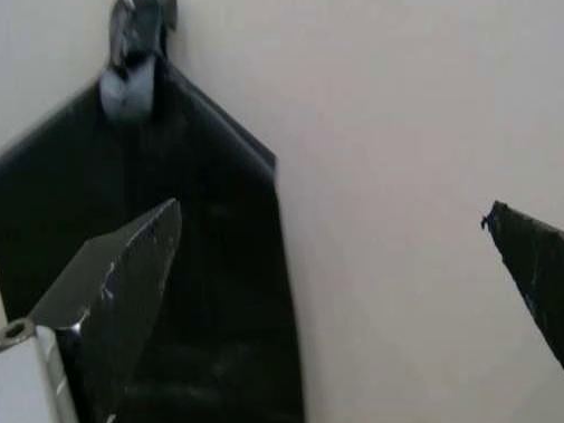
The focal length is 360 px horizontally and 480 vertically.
I want to know how far the surface at 345,400 is from the camera.
~45.9 cm
Tell me the distance from the viewpoint to the surface at 241,378.
~40.1 cm
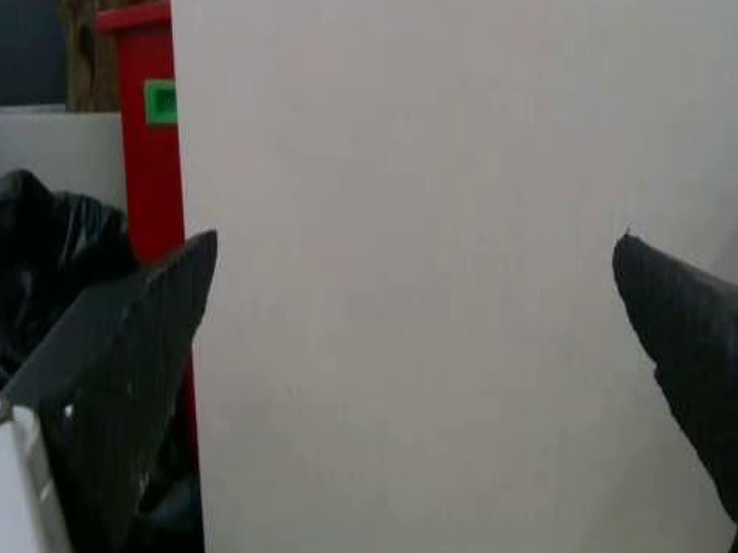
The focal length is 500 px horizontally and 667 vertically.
I want to know how far the surface at 389,426 is from the camera.
~44.7 cm
Tell me the distance from the viewpoint to the surface at 595,331.
~39.4 cm
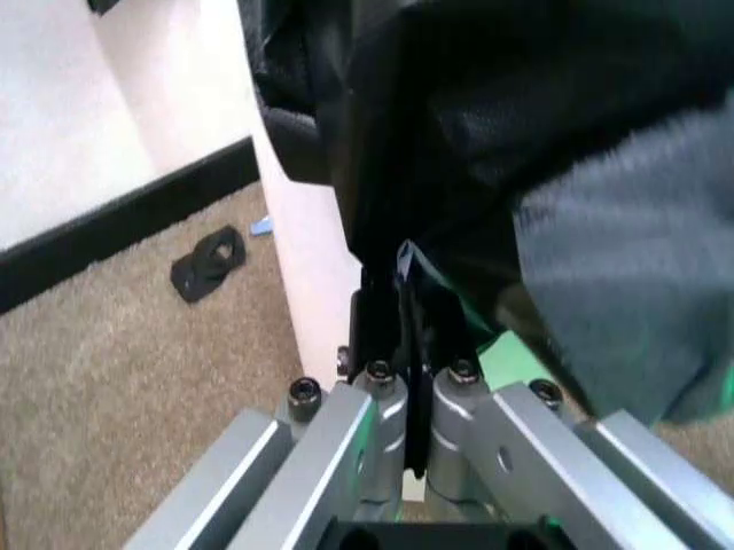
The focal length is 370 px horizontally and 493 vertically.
I want to know how far the surface at 543,427 is from the camera.
~7.2 cm
Tell me the distance from the viewpoint to the surface at 37,159.
~35.9 cm
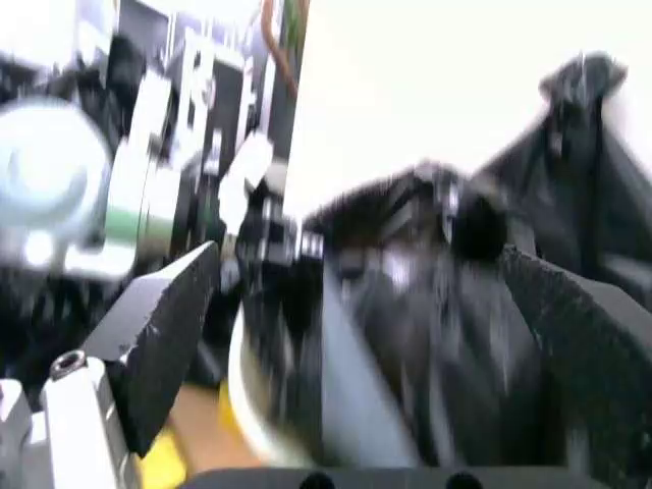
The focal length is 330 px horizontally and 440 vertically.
I want to know how far the surface at 502,60 is from the camera.
~47.6 cm
Tell me the distance from the viewpoint to the surface at 226,72.
~112.4 cm
